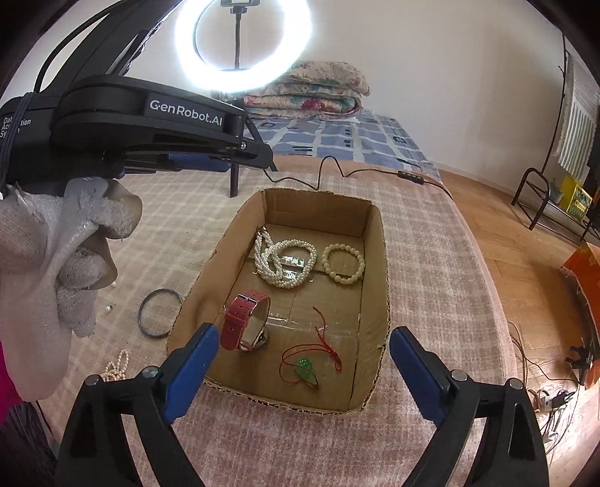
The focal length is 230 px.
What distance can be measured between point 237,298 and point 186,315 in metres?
0.052

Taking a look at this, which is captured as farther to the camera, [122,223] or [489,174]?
[489,174]

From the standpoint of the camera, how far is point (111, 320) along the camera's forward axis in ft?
0.752

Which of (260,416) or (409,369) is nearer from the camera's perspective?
(409,369)

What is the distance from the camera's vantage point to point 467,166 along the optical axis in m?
1.344

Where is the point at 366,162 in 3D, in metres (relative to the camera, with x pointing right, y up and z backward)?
(0.184, 0.278, -0.597)

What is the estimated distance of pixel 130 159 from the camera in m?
0.120

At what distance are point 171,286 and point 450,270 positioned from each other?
0.397 m

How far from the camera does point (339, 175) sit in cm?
49.2

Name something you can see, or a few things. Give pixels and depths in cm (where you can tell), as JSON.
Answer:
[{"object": "dark bangle", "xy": [158, 313]}, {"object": "cream bead bracelet", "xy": [344, 263]}, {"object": "white pearl necklace", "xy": [283, 262]}, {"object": "red-strap watch", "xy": [244, 324], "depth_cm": 17.7}, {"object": "open cardboard box", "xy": [375, 240], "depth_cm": 27.1}]

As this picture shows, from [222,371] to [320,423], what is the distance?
0.351 ft

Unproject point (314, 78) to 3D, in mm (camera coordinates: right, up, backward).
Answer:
(58, 834, -812)

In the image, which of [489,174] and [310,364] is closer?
[310,364]

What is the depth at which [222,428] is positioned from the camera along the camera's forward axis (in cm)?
16.2

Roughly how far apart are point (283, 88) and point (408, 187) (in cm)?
86.3

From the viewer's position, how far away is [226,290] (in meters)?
0.256

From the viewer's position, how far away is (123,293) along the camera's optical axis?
10.26 inches

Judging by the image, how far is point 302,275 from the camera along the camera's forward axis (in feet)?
0.903
